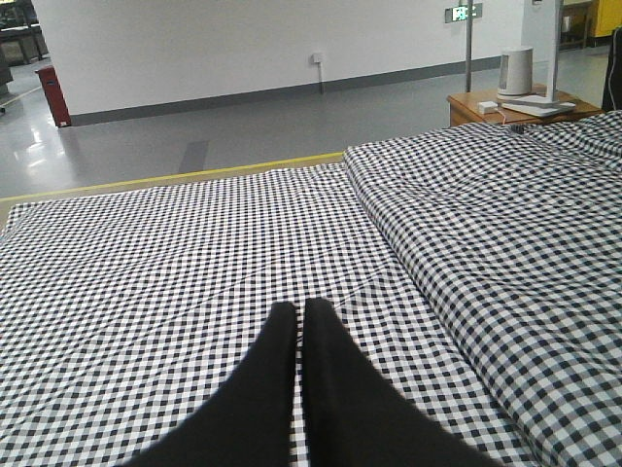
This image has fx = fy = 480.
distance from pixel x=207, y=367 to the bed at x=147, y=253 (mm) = 454
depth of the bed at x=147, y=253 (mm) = 1132
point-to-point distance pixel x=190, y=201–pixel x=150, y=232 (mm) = 184
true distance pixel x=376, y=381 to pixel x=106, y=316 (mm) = 936
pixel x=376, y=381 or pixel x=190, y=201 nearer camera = pixel x=376, y=381
